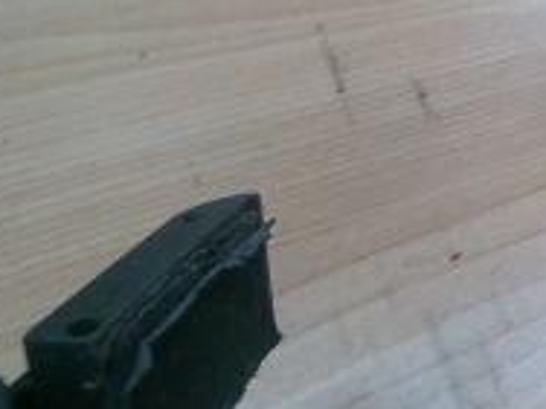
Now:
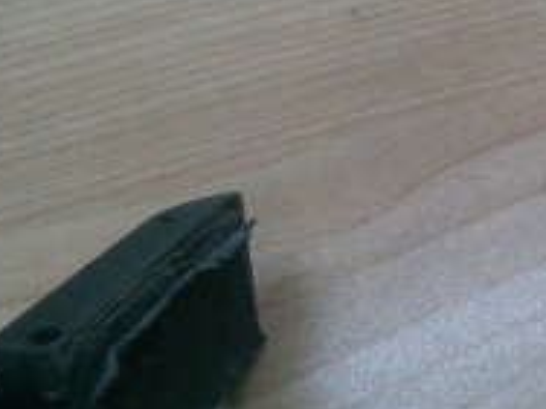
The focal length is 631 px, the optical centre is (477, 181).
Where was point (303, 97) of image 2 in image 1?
hidden
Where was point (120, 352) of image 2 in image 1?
on the gripper
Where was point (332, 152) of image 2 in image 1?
hidden
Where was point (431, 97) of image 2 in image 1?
hidden
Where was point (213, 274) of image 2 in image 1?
on the gripper
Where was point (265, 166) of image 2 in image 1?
hidden
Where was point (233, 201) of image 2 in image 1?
on the gripper
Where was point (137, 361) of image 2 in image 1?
on the gripper
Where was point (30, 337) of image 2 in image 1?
on the gripper
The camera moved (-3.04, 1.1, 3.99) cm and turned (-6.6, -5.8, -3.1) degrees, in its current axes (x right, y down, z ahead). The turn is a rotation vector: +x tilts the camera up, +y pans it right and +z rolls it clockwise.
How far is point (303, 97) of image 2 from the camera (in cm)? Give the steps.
In image 1: hidden, so can't triangulate
Depth by eye ≈ 11.8 cm
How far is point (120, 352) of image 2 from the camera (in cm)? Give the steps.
In image 1: it moves with the camera, so can't triangulate
Depth by eye ≈ 6.0 cm
